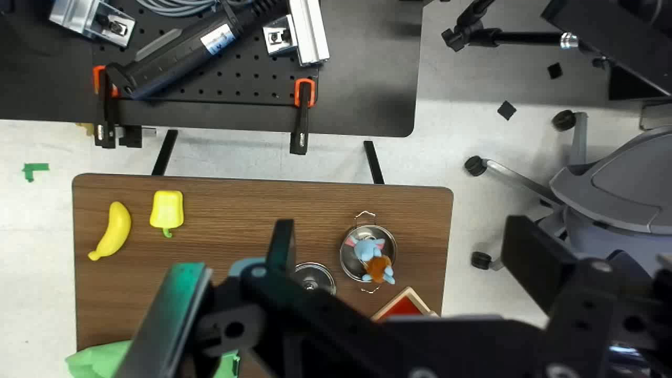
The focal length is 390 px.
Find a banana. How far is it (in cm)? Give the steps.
Position in the image: (118, 228)
Endpoints: (102, 257), (125, 206)
Size in pixels = √((125 − 102)² + (257 − 206)²) = 56 px
Actual size ≈ 8.7 cm
Distance from the camera = focal length × actual size ÷ size in pixels = 390 × 8.7 ÷ 56 = 60.6 cm
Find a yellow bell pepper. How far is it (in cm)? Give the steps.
Position in the image: (168, 209)
Endpoints: (166, 190), (166, 237)
Size in pixels = 237 − 190 = 47 px
Actual size ≈ 7.6 cm
Distance from the camera = focal length × actual size ÷ size in pixels = 390 × 7.6 ÷ 47 = 63.1 cm
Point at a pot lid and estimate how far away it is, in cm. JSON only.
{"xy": [317, 273], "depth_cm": 67.2}
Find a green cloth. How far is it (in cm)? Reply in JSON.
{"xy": [107, 359], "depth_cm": 61.0}
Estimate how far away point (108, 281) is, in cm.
62.7
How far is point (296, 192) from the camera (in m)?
0.650
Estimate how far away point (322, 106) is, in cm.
62.8
